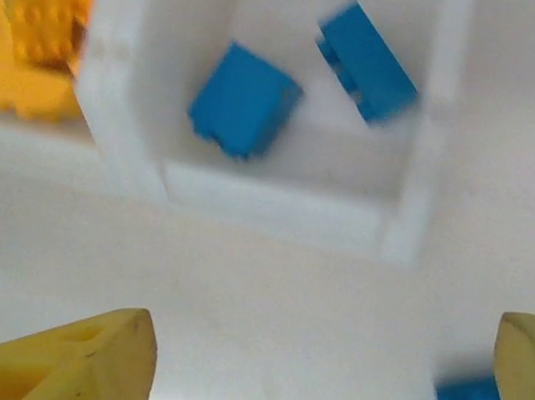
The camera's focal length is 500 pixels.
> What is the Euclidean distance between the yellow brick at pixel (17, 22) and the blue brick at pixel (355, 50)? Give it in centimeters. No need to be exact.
15 cm
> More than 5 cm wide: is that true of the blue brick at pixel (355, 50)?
nope
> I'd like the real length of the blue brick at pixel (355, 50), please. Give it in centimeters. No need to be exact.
5 cm
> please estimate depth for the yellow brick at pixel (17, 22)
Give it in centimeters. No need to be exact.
22 cm
